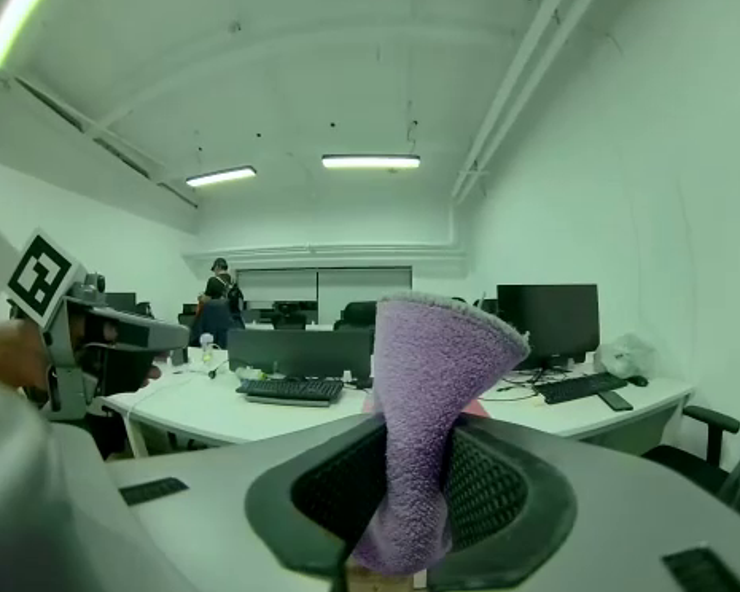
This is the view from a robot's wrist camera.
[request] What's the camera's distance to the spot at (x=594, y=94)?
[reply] The depth is 86.1 centimeters.
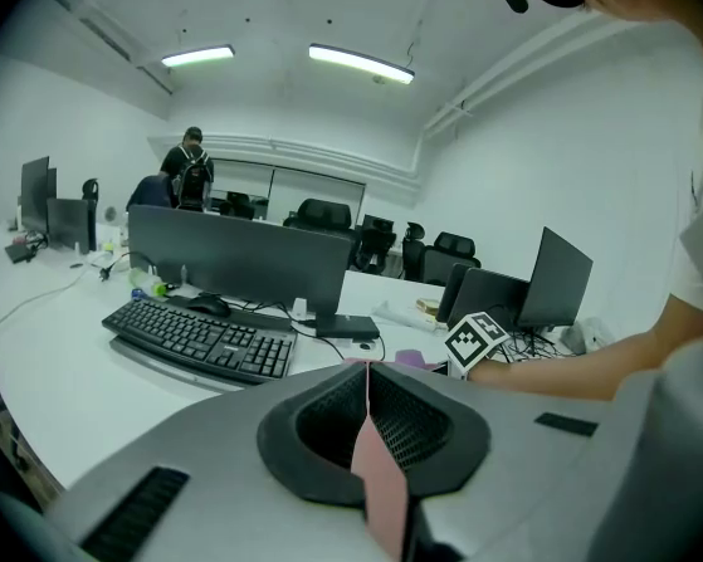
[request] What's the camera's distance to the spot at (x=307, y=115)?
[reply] The depth is 237.9 centimeters.
